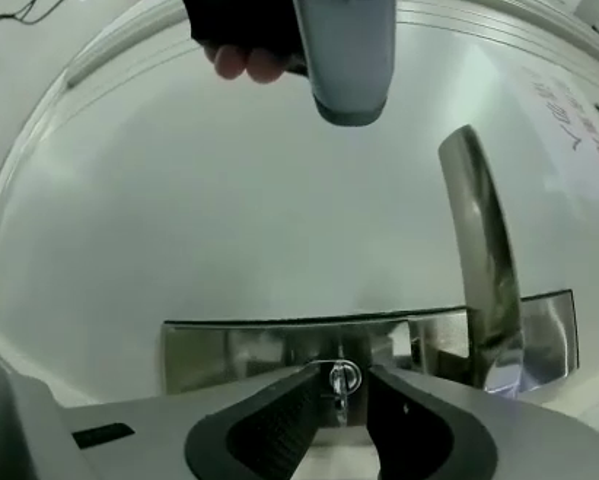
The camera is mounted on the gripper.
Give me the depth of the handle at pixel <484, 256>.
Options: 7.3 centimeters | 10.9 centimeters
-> 7.3 centimeters
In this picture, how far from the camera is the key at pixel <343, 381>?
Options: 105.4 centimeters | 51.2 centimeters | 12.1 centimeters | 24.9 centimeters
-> 12.1 centimeters
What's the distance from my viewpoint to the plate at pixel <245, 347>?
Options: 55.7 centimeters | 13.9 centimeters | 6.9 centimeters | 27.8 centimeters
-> 13.9 centimeters
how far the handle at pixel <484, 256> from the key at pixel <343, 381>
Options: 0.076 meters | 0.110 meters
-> 0.110 meters
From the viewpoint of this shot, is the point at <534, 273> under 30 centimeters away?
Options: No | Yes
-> Yes
